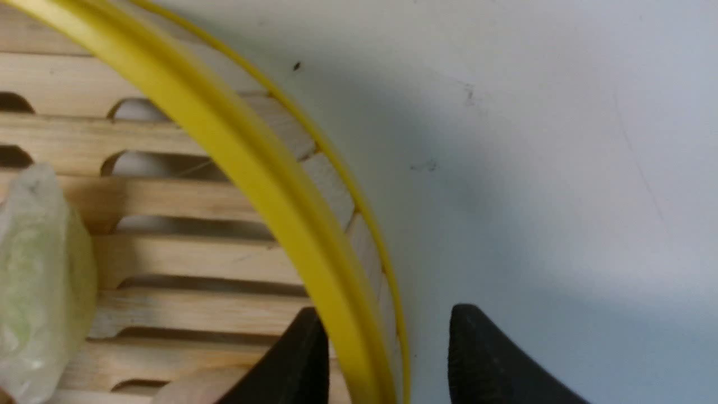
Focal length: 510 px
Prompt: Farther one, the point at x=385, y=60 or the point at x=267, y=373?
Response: That's the point at x=385, y=60.

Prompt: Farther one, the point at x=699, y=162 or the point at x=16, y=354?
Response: That's the point at x=699, y=162.

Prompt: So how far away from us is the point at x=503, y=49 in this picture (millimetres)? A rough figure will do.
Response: It's roughly 144 mm from the lens.

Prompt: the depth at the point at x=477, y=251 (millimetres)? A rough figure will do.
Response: The point at x=477, y=251 sits about 155 mm away.

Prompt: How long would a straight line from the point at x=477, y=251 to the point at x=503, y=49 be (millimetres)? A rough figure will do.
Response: Straight line: 59 mm.

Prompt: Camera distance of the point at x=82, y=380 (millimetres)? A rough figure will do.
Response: Depth: 139 mm.

